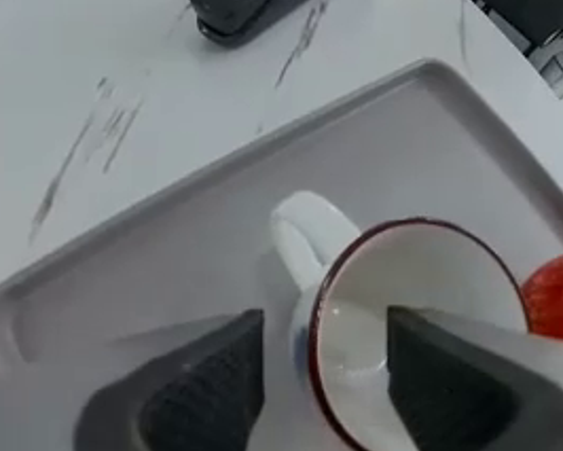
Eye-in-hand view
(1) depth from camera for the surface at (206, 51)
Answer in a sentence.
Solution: The surface at (206, 51) has a depth from the camera of 24.2cm.
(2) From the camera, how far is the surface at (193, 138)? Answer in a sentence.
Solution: The image puts the surface at (193, 138) at a depth of 21.9cm.
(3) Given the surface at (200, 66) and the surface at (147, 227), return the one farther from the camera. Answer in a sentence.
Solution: For the surface at (200, 66) versus the surface at (147, 227), the deeper object is the surface at (200, 66).
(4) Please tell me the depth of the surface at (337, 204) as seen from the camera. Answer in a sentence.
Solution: In this image, the depth of the surface at (337, 204) is roughly 20.4cm.
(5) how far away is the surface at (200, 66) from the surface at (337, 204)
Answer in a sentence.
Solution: The straight-line distance between the surface at (337, 204) and the surface at (200, 66) is 15.8cm.
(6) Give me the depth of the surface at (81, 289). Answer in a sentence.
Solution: Seen from the camera, the surface at (81, 289) lies at a depth of 16.9cm.
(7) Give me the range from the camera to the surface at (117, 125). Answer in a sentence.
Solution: The camera is separated from the surface at (117, 125) by 21.4cm.
